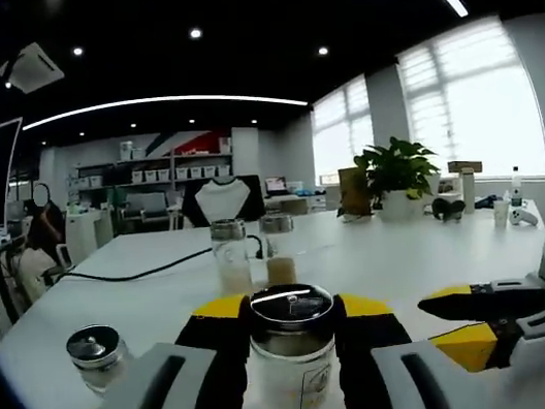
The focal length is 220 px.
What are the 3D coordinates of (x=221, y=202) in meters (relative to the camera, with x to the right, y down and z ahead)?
(-0.286, -0.008, 1.193)

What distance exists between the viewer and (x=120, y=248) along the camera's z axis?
0.629 m

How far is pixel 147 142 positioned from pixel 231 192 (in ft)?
15.648

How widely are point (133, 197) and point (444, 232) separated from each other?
499.3 centimetres

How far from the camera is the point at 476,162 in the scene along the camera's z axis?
112.1 cm

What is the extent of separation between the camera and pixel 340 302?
0.099 meters

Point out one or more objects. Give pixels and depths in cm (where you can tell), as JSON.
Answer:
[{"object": "small lidded jar", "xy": [96, 352]}, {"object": "black cable", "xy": [118, 279]}, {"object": "potted plant", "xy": [398, 177], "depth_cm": 79.6}, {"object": "seasoning bottle", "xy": [290, 352], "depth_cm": 8.6}, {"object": "white table", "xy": [370, 254], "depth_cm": 46.4}]

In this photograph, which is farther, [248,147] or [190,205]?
[248,147]

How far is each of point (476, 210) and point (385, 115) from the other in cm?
220.0

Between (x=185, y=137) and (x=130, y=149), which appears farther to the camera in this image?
(x=185, y=137)

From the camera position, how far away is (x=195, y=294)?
1.084ft

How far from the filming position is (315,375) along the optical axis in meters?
0.087

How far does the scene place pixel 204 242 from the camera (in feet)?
2.396

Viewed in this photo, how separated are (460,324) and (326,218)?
3.038 feet

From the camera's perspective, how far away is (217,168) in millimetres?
5013

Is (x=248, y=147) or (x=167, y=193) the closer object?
(x=167, y=193)

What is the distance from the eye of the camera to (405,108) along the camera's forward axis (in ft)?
7.141

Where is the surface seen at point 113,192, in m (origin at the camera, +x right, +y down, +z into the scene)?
(-2.671, -0.177, 2.895)
